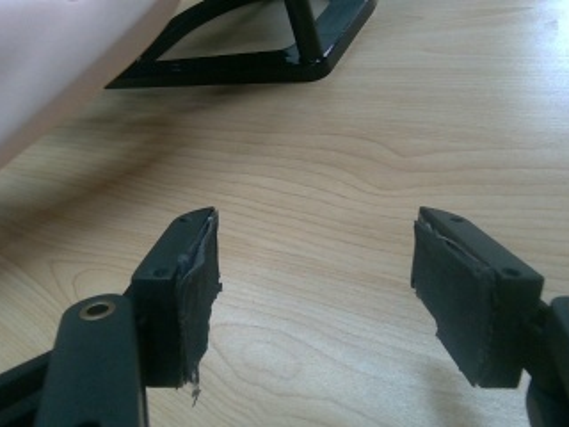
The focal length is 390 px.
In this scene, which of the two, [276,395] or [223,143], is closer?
[276,395]

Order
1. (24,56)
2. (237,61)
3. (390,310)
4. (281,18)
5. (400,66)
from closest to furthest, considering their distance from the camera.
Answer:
(390,310)
(24,56)
(400,66)
(237,61)
(281,18)

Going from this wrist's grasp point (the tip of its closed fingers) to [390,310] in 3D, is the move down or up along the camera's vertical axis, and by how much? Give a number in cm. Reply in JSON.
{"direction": "down", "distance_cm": 3.0}

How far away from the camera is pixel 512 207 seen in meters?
0.161

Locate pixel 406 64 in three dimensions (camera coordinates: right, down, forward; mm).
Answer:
(82, -100, 260)

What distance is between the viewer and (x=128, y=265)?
208 mm

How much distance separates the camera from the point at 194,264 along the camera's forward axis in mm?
79

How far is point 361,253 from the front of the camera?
0.551ft

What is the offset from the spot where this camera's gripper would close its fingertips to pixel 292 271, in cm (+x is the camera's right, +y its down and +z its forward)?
(-0.5, 1.9, 6.0)

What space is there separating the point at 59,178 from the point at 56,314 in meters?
0.142

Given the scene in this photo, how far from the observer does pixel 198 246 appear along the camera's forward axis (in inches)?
3.28

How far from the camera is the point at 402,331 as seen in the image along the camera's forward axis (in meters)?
0.139

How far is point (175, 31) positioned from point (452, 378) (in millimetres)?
461

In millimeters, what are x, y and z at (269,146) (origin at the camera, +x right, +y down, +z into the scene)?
(-10, -42, 243)

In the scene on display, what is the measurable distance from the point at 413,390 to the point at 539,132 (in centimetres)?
13.8

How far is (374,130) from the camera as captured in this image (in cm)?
22.2

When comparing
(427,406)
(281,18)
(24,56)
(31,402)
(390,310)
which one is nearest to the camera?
(31,402)

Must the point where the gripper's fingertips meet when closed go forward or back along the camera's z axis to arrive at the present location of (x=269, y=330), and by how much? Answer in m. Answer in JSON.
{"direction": "forward", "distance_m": 0.044}

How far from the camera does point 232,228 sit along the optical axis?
0.203 metres

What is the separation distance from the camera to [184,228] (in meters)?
0.089

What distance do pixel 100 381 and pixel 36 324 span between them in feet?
0.605

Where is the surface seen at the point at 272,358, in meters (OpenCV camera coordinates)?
(-0.004, 0.055, 0.147)

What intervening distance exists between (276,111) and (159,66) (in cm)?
16.9

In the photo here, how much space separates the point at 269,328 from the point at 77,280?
0.406 ft

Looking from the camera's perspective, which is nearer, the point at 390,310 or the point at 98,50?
the point at 390,310

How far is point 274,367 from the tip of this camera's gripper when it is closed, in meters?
0.062

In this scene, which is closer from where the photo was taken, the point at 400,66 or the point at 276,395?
the point at 276,395
